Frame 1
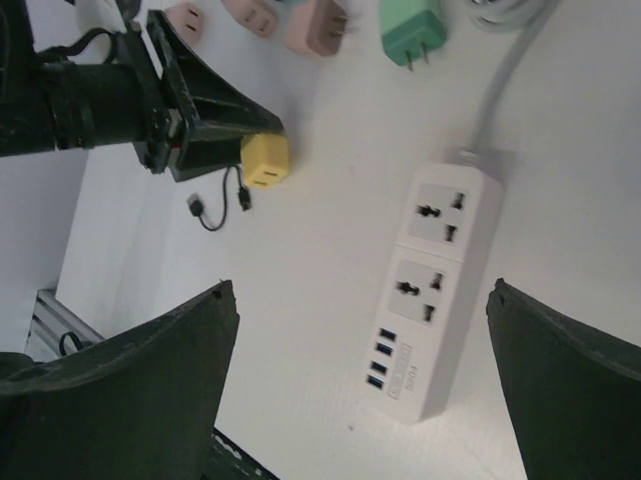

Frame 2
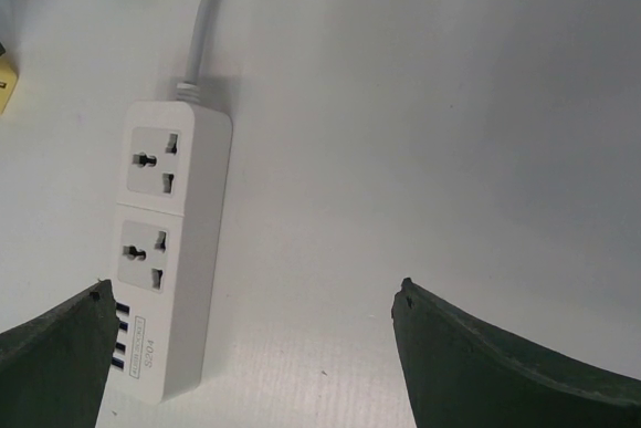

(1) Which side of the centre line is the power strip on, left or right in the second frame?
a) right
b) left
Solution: b) left
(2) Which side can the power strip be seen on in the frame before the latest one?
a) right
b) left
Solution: a) right
